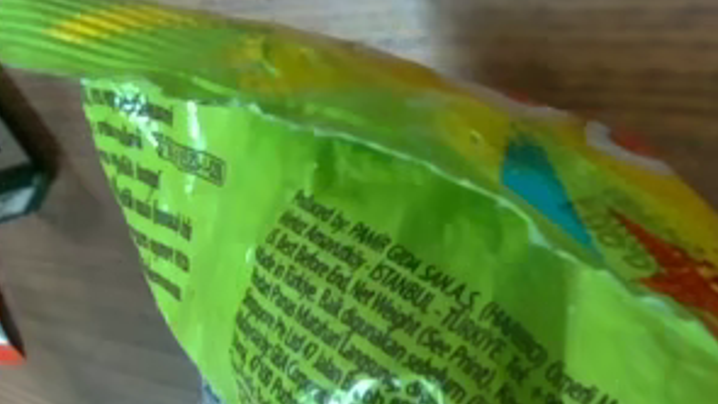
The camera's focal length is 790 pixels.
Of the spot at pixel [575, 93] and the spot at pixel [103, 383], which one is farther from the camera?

The spot at pixel [103, 383]

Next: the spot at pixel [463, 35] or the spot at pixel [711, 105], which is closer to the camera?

The spot at pixel [711, 105]

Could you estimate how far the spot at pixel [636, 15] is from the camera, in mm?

138 mm

